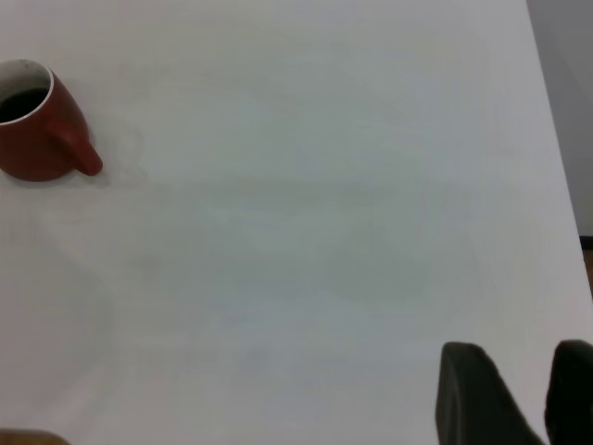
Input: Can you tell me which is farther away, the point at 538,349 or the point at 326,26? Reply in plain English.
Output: Looks like the point at 326,26.
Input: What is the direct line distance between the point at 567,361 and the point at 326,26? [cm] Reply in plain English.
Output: I get 61.6 cm.
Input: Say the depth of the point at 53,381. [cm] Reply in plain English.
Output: Its depth is about 47.1 cm.
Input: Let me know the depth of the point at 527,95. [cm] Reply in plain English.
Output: 62.8 cm from the camera.
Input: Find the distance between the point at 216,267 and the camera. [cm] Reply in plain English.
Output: The point at 216,267 sits about 52.2 cm away.
